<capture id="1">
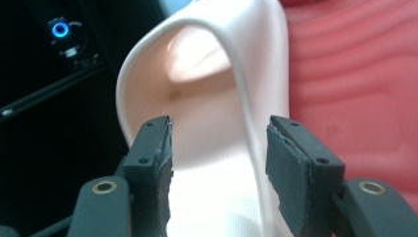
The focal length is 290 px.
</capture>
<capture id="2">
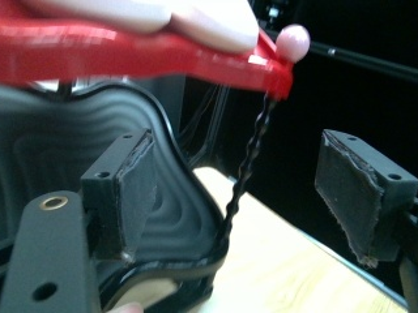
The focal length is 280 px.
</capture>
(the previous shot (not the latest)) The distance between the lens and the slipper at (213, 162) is 18.7 centimeters.
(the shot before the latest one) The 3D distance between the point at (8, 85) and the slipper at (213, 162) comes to 107.1 centimeters.
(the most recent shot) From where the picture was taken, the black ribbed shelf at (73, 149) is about 33.1 centimeters away.
